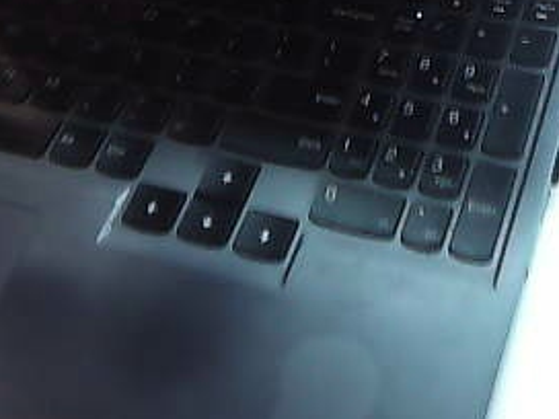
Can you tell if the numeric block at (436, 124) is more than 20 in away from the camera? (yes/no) no
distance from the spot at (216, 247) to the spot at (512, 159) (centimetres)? My estimate is 9.9 cm.
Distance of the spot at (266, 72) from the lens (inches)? I'd estimate 13.2 in.
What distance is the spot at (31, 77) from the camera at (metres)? It's roughly 0.361 m from the lens.
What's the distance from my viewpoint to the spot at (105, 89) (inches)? Estimated at 13.8 in.
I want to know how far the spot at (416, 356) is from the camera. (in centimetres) Estimated at 27.2 cm.
